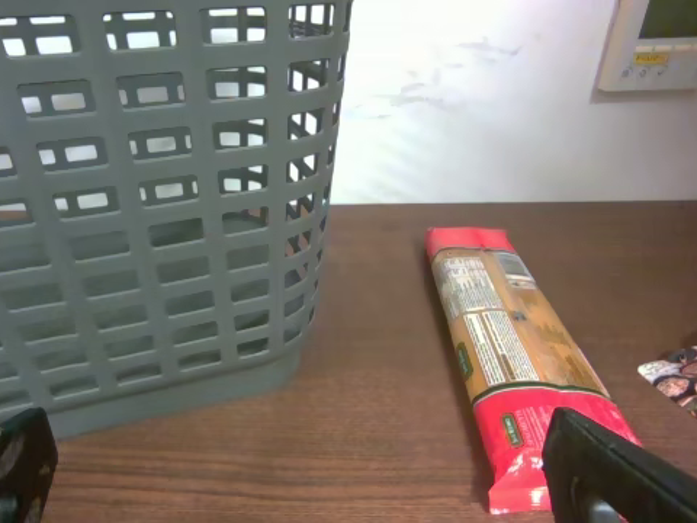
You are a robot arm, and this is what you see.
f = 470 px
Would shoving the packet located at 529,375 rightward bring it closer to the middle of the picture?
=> no
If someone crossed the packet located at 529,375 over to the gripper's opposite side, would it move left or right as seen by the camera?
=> left
